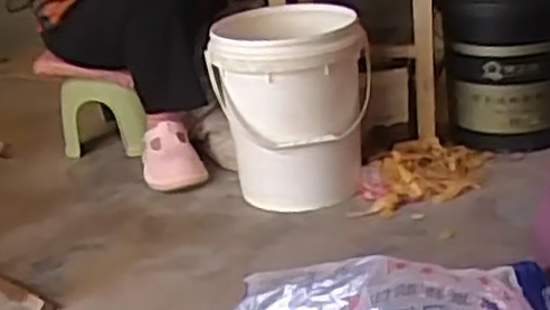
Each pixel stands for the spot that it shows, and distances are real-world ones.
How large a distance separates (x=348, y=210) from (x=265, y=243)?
0.584 feet

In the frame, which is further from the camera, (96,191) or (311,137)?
(96,191)

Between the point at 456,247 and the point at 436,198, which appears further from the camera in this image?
the point at 436,198

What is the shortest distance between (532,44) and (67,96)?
40.35 inches

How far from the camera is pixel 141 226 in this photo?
1.622m

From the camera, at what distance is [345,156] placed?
1.551 metres

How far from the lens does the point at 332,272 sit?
1.127 meters

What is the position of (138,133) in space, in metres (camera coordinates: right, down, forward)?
(-0.299, -0.047, 1.815)

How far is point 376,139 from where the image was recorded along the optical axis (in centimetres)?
176.5

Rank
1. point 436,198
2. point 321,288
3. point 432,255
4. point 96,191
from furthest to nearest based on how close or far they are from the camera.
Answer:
point 96,191 > point 436,198 > point 432,255 > point 321,288

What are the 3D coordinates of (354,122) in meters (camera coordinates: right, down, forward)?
(0.153, -0.062, 1.549)

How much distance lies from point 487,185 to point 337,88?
1.188ft

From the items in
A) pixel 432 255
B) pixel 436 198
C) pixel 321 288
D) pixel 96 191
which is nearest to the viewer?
pixel 321 288

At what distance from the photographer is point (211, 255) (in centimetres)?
146.7

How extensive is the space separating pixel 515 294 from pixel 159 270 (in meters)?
0.647

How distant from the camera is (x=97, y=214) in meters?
1.709

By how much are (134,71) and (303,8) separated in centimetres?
38.5

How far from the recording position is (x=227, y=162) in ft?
5.976

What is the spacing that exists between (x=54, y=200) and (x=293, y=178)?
1.922 feet

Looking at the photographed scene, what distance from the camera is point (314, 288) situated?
1.121 metres

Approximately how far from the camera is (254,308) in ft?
3.796

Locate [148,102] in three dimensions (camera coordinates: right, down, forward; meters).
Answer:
(-0.266, -0.111, 1.742)
